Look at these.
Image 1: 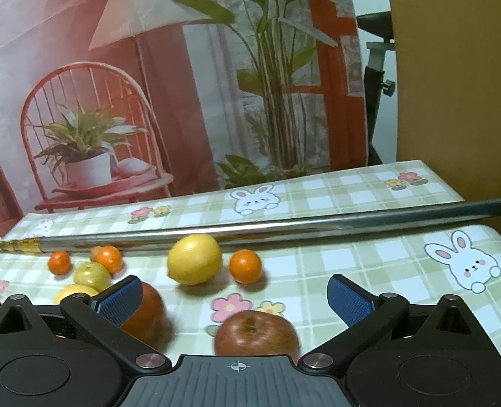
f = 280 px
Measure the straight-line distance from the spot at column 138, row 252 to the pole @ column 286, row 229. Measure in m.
0.210
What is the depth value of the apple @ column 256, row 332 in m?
0.186
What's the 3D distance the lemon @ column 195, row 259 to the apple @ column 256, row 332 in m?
0.126
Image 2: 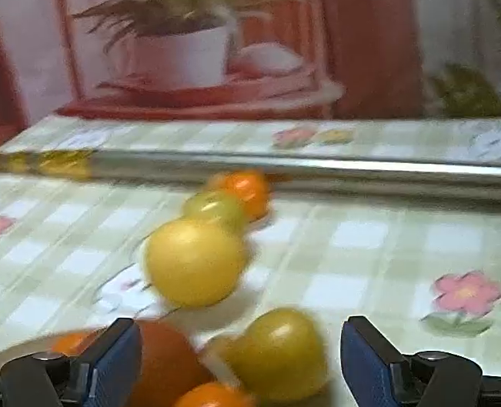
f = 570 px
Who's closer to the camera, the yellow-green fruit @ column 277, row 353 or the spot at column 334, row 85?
yellow-green fruit @ column 277, row 353
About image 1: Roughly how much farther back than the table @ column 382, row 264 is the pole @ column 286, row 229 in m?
0.050
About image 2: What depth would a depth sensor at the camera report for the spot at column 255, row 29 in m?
0.767
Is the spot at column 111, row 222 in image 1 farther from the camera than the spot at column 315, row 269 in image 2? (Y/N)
Y.
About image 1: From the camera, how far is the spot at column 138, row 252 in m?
0.383
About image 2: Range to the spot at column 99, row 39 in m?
0.844
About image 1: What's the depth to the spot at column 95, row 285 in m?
0.291
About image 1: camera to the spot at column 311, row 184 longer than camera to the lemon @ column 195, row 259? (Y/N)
Y.
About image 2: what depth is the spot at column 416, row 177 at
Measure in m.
0.408
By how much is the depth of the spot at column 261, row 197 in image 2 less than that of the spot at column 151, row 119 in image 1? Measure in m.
0.202
